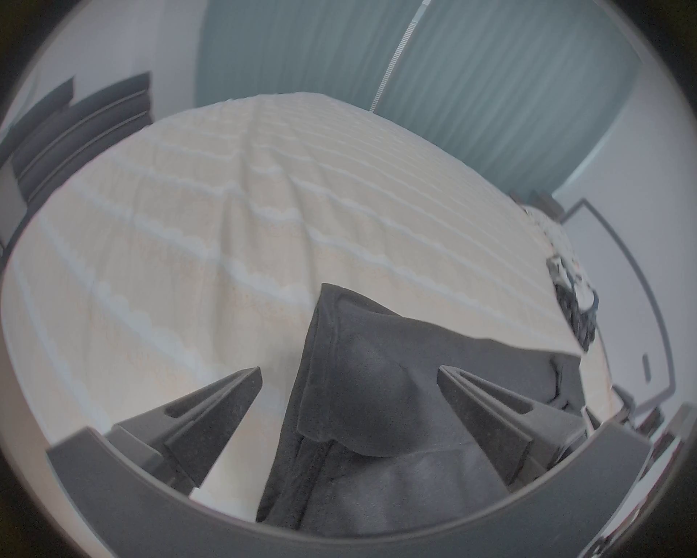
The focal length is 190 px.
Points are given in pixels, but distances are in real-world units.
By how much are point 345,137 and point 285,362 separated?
485 mm

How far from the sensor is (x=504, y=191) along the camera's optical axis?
4.064ft

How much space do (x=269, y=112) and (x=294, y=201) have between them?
425 mm

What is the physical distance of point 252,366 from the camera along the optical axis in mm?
105

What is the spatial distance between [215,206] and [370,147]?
404mm

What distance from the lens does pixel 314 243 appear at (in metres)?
0.179

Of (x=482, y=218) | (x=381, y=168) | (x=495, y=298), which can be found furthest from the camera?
(x=482, y=218)

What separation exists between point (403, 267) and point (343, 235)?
7.6 centimetres

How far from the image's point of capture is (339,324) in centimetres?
14.1

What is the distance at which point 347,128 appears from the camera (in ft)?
1.487

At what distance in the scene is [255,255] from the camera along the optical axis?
0.488 feet

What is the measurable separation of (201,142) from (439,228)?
41.3cm

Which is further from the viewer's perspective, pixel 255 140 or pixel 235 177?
pixel 255 140

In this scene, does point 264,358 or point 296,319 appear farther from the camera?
point 296,319

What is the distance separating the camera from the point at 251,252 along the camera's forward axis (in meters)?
0.149

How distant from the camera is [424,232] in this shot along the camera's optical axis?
26.3cm

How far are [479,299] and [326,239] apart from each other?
0.721 ft

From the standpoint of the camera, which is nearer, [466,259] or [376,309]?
[376,309]

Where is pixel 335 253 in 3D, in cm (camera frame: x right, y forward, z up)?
(-1.2, 18.2, 2.5)

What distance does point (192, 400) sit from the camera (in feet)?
0.165

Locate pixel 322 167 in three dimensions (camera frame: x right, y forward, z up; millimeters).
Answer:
(-40, 267, 174)

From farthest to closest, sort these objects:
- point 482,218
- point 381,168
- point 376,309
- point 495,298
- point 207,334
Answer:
point 482,218 > point 381,168 > point 495,298 > point 376,309 > point 207,334

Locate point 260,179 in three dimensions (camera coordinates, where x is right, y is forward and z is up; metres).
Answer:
(-0.106, 0.201, 0.121)
